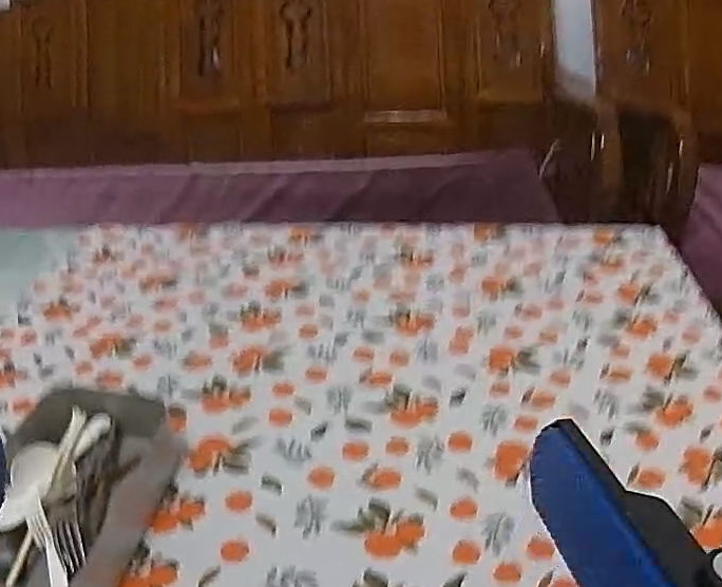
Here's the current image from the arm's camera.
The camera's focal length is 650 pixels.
please estimate depth for the spot at x=328, y=45
1430 millimetres, roughly.
is the spot at x=395, y=67 further away than 3000 millimetres from cam
no
please estimate depth for the spot at x=575, y=204
Maybe 1093 millimetres.
Would you say the spot at x=210, y=226 lies more than 2000 millimetres from where the camera is?
no
For the log: distance between the spot at x=328, y=45 and the spot at x=575, y=204?
The distance is about 699 millimetres.
How far from the camera would you say the spot at x=362, y=301 is?
Roughly 730 millimetres.
